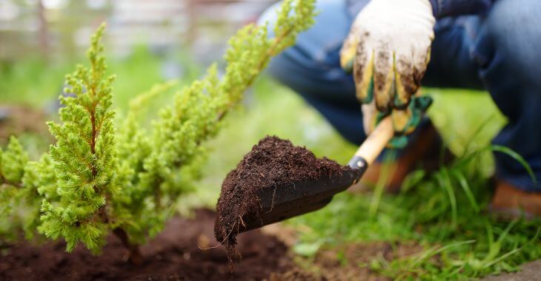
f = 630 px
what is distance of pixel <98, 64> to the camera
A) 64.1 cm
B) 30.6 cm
A

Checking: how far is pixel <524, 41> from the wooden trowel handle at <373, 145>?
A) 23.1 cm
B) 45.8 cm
A

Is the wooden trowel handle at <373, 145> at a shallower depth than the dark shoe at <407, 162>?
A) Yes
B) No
A

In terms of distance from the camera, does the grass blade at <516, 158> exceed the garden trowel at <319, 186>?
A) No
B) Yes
B

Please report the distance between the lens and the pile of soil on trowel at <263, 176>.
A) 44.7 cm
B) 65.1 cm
B

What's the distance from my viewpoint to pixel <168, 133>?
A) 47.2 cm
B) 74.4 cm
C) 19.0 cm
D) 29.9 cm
B

